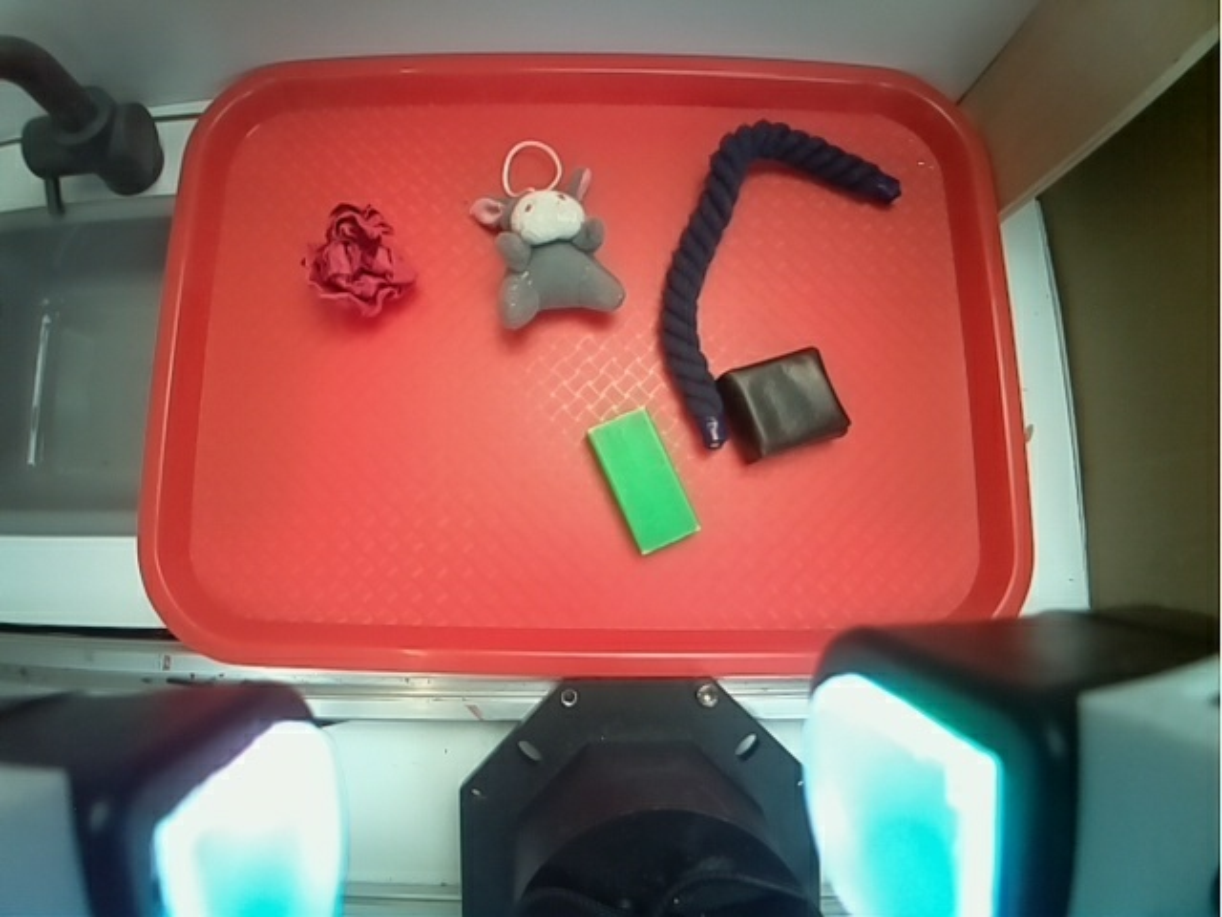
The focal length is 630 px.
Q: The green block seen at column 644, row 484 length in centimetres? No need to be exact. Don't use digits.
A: Six centimetres.
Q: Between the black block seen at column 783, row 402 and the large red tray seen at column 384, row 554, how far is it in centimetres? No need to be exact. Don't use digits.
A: Twenty centimetres.
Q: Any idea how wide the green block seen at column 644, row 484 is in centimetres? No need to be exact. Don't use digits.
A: Three centimetres.
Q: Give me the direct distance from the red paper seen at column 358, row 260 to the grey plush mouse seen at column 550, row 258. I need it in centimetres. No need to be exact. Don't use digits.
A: Eight centimetres.
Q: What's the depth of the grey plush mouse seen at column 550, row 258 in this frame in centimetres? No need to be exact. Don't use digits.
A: Twenty-eight centimetres.
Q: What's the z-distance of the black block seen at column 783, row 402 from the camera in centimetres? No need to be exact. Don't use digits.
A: Twenty-eight centimetres.
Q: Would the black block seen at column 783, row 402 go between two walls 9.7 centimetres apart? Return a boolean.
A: True
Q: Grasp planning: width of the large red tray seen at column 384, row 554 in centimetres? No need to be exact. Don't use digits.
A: Forty-one centimetres.
